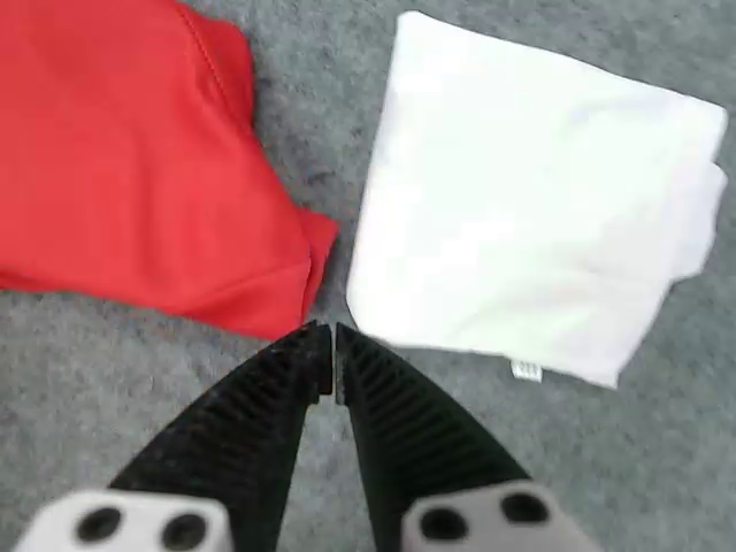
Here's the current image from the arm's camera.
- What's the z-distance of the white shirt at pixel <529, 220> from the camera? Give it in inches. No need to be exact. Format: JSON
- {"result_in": 9}
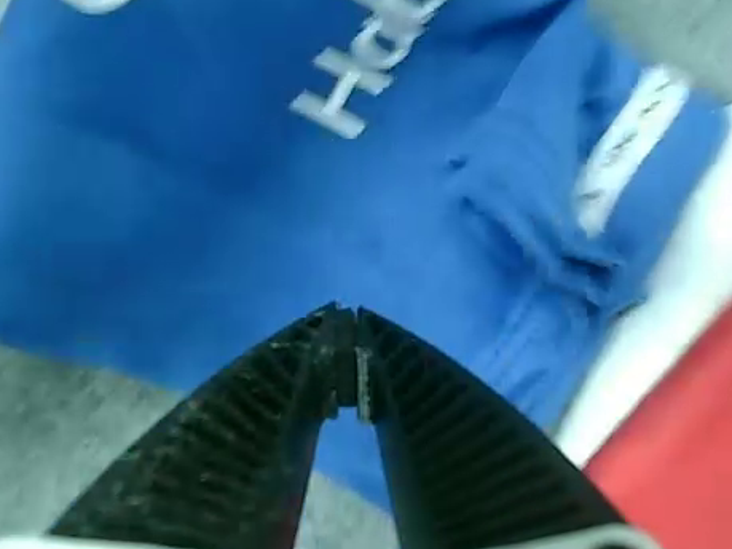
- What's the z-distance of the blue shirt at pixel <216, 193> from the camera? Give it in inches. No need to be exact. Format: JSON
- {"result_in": 8}
